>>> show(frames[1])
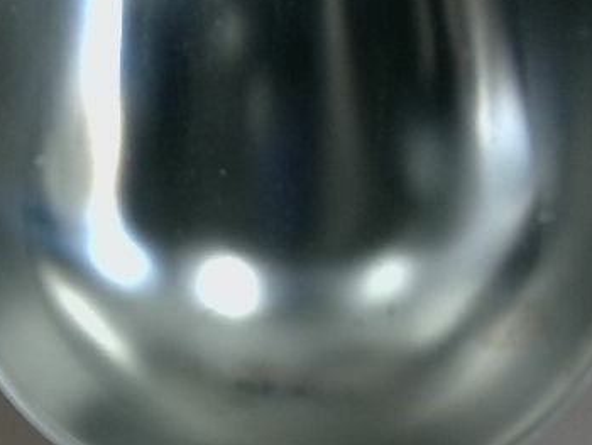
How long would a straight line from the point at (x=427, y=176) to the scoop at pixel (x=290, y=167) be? 2 cm
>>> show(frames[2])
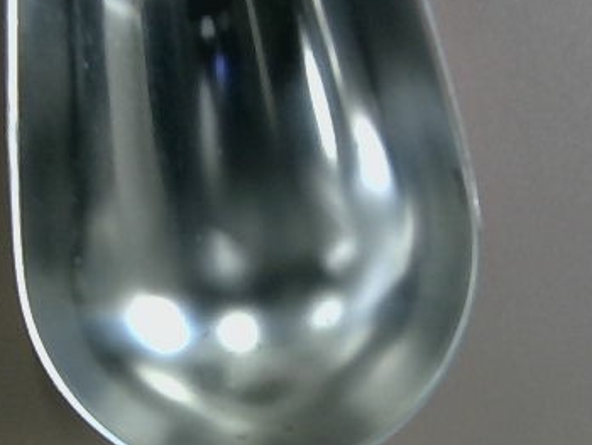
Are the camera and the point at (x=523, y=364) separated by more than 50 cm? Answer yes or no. No
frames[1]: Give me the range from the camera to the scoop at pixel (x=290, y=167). 10 cm
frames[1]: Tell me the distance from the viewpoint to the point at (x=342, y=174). 11 cm
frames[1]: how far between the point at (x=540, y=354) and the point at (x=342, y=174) 3 cm
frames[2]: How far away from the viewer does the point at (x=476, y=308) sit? 22 cm
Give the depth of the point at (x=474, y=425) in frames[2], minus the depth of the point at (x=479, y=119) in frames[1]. 12 cm
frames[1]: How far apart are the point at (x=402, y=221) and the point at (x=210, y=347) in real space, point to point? 3 cm
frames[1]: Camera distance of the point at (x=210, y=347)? 10 cm
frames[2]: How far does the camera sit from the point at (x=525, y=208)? 21 cm
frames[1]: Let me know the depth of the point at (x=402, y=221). 11 cm
